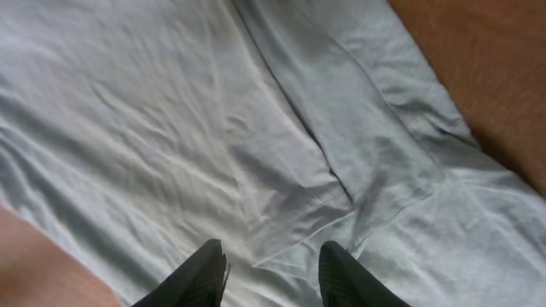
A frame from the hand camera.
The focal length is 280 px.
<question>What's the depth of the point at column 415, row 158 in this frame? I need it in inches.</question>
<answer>6.7 inches from the camera.</answer>
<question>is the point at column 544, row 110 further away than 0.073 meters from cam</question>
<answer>Yep</answer>
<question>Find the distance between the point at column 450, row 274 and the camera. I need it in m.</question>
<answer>It's roughly 0.180 meters from the lens.</answer>
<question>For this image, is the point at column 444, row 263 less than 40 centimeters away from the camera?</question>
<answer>Yep</answer>
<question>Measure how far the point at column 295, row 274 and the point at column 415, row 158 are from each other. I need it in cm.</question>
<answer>Roughly 12.1 centimeters in a straight line.</answer>
